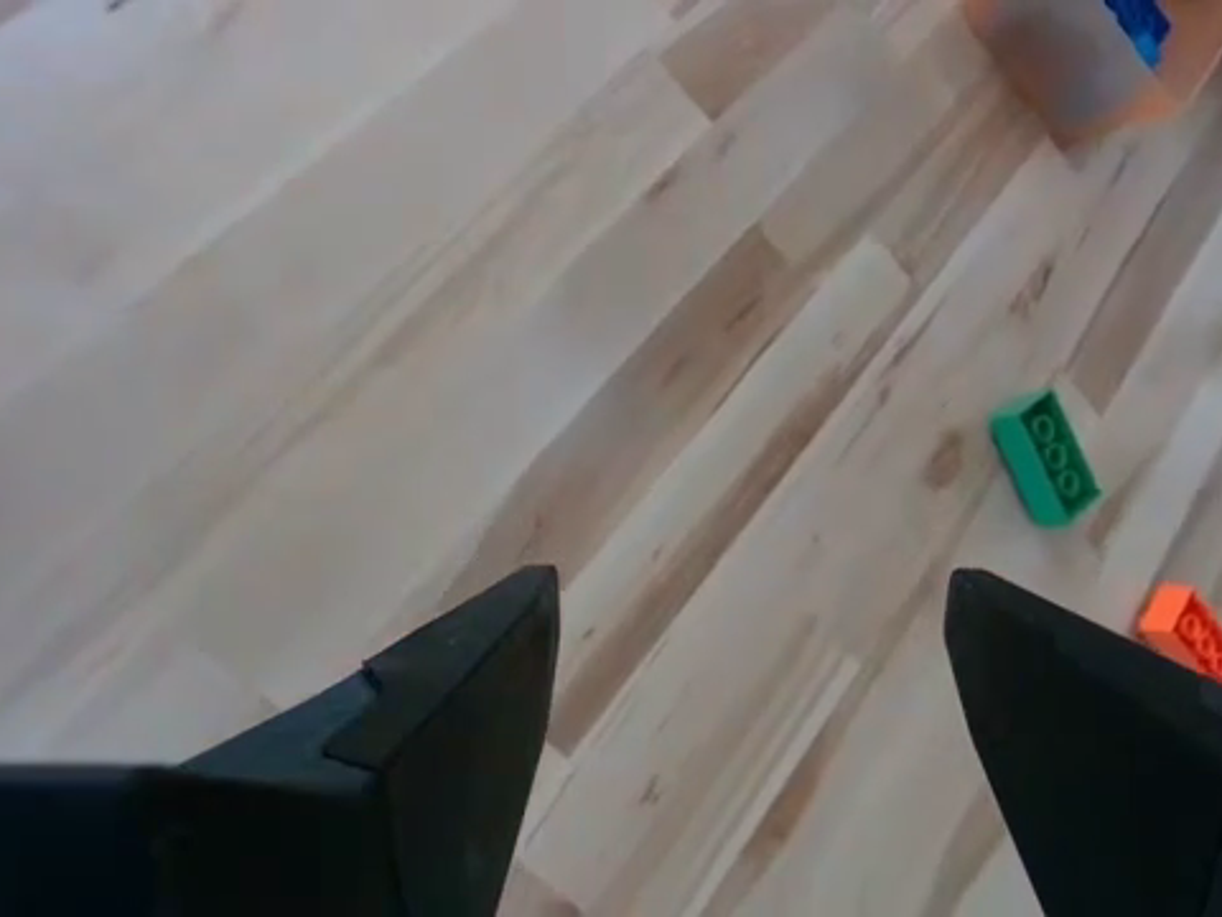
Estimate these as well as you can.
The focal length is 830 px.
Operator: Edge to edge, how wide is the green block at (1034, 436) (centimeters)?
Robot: 4.0 cm
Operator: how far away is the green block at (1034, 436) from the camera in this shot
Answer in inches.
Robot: 16.4 in
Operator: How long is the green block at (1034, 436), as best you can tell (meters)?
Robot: 0.072 m
